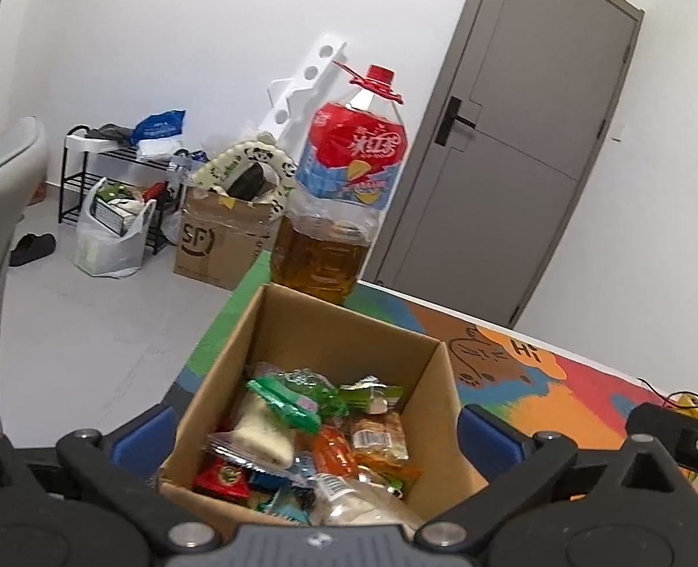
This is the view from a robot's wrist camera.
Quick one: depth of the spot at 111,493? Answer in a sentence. From the lens, the spot at 111,493 is about 6.3 centimeters away.
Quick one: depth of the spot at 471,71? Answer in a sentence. From the lens, the spot at 471,71 is about 170.1 centimeters away.
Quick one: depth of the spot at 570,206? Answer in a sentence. From the lens, the spot at 570,206 is about 191.5 centimeters away.
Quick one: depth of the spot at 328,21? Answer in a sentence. From the lens, the spot at 328,21 is about 163.8 centimeters away.
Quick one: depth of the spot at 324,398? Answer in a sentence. From the lens, the spot at 324,398 is about 26.8 centimeters away.
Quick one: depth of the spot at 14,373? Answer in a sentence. From the lens, the spot at 14,373 is about 102.2 centimeters away.
